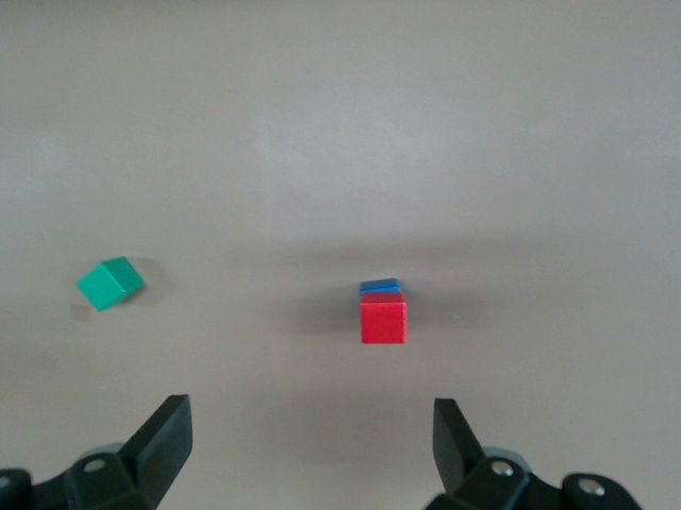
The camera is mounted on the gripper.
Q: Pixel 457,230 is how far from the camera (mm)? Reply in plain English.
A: Pixel 457,230 sits 532mm from the camera.
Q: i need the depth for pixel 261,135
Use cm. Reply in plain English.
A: In camera coordinates, pixel 261,135 has a depth of 52.8cm.
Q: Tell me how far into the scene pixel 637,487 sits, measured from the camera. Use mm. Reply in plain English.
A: Pixel 637,487 appears at a camera distance of 573mm.
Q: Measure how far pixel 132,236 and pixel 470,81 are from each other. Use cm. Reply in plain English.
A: Taking depth into account, pixel 132,236 and pixel 470,81 are 48.7cm apart.
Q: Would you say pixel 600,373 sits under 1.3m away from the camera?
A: yes
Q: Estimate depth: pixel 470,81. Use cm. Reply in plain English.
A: From the viewpoint of this photo, pixel 470,81 is 50.1cm away.
